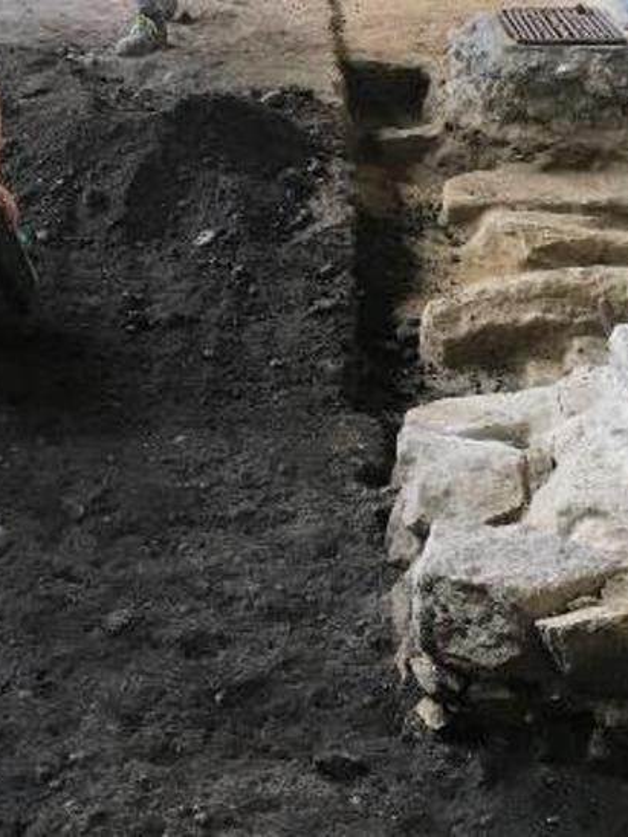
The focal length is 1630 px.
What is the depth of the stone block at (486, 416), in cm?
333.6
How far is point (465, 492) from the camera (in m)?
3.025
